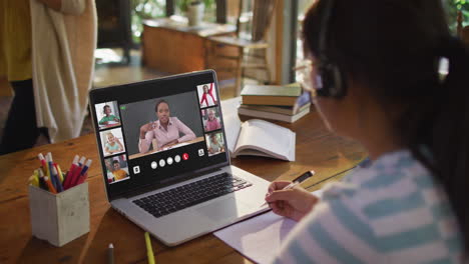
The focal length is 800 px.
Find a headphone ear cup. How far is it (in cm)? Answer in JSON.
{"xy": [338, 83], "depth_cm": 122.8}
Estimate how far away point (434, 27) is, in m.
1.182
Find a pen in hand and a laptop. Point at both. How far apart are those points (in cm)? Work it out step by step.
Pen in hand: pixel (296, 182), depth ≈ 170.9 cm
Laptop: pixel (171, 158), depth ≈ 173.9 cm
Offset in the image plane ≈ 27.4 cm
Depth offset = 173.9 − 170.9 = 3.0 cm
Total distance = √(offset in the image plane² + depth offset²) = √(27.4² + 3.0²) = 27.6 cm
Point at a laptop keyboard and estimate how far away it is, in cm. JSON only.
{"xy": [190, 194], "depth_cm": 168.3}
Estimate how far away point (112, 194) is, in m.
1.659
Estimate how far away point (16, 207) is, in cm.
165.7
